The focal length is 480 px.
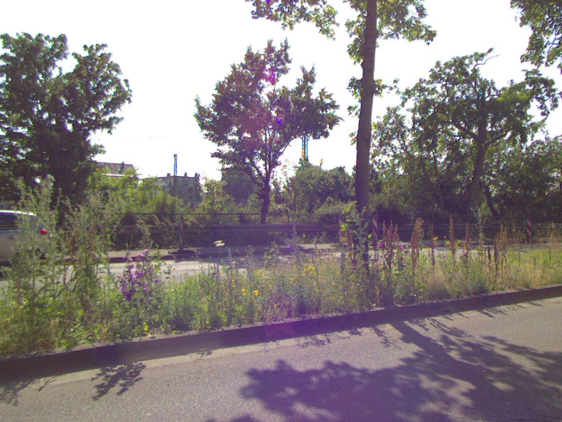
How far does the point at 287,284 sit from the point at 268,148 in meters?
16.0

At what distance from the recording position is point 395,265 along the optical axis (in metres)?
6.94

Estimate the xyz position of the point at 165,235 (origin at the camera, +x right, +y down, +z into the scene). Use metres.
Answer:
(-4.24, 0.84, 17.84)

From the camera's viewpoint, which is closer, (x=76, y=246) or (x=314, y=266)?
(x=76, y=246)

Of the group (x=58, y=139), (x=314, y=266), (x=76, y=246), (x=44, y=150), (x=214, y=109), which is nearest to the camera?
(x=76, y=246)

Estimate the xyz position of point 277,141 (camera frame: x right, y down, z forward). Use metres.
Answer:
(-0.15, -3.14, 22.59)

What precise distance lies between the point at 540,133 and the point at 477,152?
34.7 feet

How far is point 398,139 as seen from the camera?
2889 cm

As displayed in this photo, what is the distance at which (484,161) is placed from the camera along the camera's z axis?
31.8m

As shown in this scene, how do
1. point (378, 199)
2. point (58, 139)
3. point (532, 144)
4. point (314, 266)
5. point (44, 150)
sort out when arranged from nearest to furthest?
point (314, 266) < point (58, 139) < point (44, 150) < point (378, 199) < point (532, 144)

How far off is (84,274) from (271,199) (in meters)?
20.9

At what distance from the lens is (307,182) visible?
24.3 meters

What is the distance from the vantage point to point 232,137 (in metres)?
21.5

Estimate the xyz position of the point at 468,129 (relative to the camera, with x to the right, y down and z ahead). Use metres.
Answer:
(11.53, -4.82, 29.53)

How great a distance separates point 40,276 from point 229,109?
632 inches

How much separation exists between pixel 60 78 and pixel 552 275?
1683 centimetres

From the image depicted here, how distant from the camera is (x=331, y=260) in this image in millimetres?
7200

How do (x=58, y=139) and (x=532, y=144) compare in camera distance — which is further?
(x=532, y=144)

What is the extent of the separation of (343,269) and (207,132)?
14.9m

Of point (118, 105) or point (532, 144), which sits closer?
point (118, 105)

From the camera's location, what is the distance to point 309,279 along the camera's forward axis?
21.0ft

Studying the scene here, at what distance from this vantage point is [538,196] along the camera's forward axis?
34.6 meters

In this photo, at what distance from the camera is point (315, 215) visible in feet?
73.3
